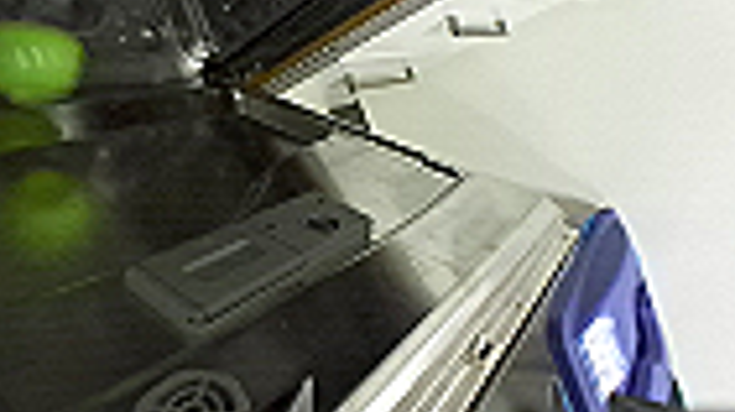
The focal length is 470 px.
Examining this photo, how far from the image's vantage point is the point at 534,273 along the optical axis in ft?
1.435

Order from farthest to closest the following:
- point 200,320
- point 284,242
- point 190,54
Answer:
point 190,54, point 284,242, point 200,320

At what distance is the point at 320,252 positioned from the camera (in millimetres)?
360

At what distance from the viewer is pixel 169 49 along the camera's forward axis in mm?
798

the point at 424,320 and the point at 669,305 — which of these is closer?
the point at 424,320

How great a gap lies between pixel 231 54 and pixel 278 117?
0.178 meters

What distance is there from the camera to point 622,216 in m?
0.947

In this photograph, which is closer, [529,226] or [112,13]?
[529,226]

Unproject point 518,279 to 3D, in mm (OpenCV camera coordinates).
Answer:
(130, 63, 405)

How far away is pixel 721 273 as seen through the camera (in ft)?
2.885

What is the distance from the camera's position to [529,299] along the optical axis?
41.9 centimetres

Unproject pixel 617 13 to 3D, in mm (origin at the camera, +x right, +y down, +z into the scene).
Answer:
(490, -378, 911)

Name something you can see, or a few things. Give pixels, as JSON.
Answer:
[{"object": "green bowl", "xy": [23, 59]}]

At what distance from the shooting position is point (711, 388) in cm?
91.1

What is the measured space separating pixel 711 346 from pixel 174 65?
1.116m

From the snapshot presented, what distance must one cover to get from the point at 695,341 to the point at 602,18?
659 mm

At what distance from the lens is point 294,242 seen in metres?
0.363

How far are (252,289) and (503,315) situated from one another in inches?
7.69
